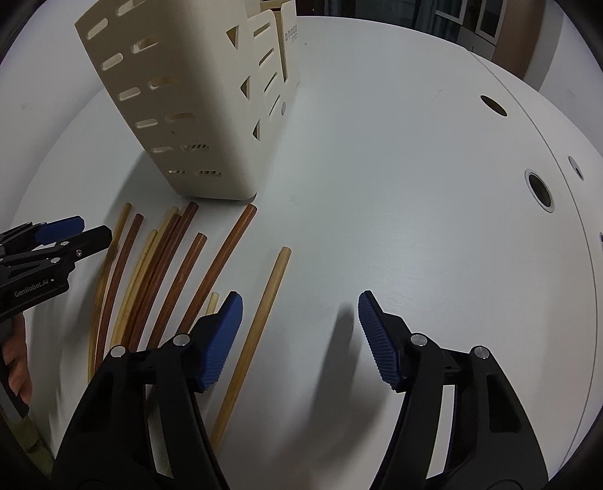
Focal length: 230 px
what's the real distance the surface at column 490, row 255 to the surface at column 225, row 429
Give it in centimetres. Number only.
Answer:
21.9
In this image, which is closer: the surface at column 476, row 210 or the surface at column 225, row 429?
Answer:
surface at column 225, row 429
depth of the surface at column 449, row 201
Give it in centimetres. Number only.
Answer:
15.3
